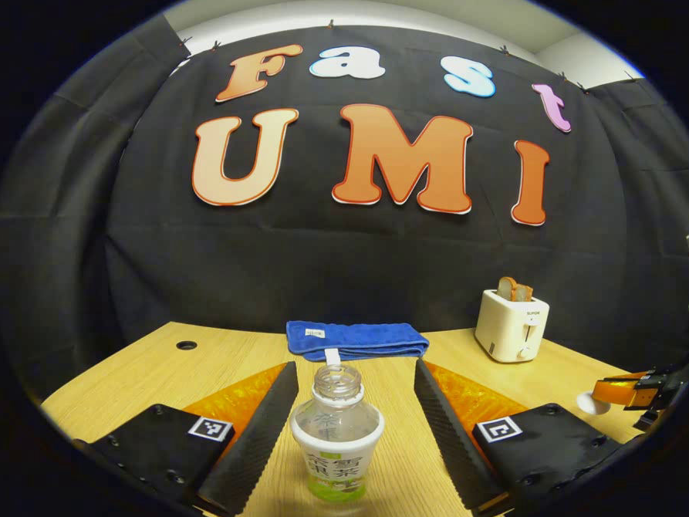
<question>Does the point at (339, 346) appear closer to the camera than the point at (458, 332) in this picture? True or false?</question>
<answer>true</answer>
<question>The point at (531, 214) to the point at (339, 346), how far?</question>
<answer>71.0 cm</answer>
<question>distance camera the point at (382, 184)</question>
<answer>59.2 cm</answer>
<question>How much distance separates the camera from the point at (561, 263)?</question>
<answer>62.0 cm</answer>
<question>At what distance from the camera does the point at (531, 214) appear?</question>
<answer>59.0 cm</answer>
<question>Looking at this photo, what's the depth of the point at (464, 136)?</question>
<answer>56.8 cm</answer>
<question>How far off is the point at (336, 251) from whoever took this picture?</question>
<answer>60.8 cm</answer>
